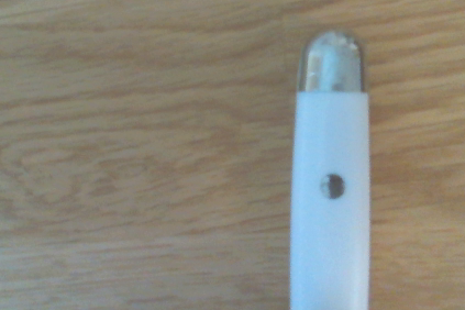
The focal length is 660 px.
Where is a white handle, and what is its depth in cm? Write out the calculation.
Location: (330, 229)
Edges: (291, 224), (368, 224)
Span in pixels = 368 - 291 = 77 px
Actual span ≈ 1.4 cm
Distance from the camera = focal length * actual span / span in pixels = 660 * 1.4 / 77 = 12.0 cm
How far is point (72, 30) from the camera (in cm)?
15.1
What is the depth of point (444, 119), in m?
0.144
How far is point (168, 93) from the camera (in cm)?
14.8
